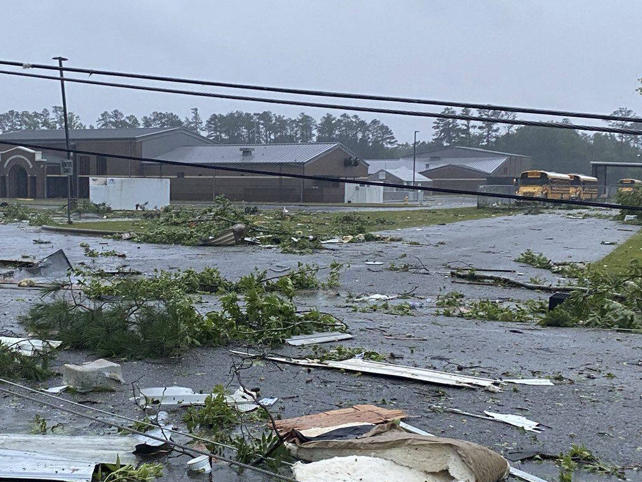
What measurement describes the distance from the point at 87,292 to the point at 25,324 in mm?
2767

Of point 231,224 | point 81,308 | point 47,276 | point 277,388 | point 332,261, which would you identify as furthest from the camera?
point 231,224

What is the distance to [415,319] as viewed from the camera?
14746 millimetres

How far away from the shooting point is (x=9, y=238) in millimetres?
29537

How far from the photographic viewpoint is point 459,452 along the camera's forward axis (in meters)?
5.99

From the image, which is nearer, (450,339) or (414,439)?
(414,439)

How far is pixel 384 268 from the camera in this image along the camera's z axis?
22845 millimetres

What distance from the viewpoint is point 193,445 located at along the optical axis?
7.04 meters

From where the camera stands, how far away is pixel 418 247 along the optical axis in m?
30.0

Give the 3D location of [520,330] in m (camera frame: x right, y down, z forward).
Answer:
(2.92, 1.34, 13.91)

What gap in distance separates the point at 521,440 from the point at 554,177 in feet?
212

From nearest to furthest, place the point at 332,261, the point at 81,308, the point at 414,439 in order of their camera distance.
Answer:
the point at 414,439 < the point at 81,308 < the point at 332,261

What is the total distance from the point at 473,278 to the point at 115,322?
11.3 meters

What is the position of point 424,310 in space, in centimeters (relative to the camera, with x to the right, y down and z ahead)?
(176, 121, 1597)

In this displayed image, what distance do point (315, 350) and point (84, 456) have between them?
5000 millimetres

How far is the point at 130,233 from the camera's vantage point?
105ft

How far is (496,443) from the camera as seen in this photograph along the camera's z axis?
7635 mm

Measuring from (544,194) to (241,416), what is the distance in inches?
2369

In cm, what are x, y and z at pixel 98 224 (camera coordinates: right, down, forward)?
(-952, -73, 3817)

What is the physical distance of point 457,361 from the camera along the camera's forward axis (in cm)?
1111

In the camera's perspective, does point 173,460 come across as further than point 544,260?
No

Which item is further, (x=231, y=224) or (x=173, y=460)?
(x=231, y=224)

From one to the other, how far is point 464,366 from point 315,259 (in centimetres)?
1436
